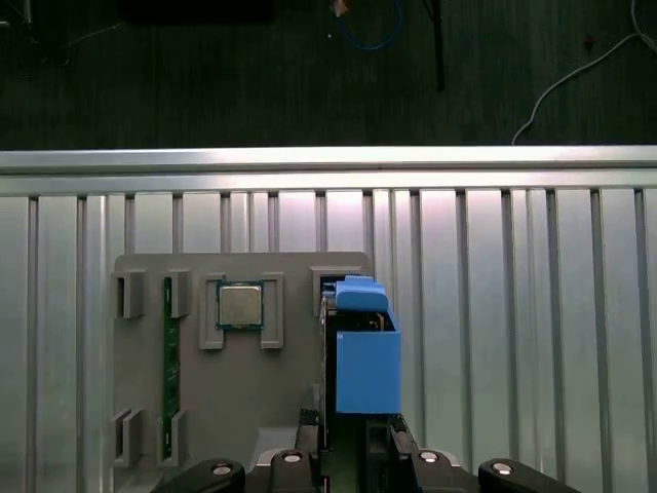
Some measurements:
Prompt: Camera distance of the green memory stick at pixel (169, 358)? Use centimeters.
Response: 30.7 centimeters

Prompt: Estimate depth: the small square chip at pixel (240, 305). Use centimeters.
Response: 31.3 centimeters

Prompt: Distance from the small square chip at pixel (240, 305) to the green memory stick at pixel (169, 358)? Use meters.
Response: 0.066 meters

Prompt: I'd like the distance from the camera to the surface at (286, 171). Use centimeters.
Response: 34.3 centimeters

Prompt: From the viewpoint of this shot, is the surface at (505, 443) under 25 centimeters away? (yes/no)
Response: No

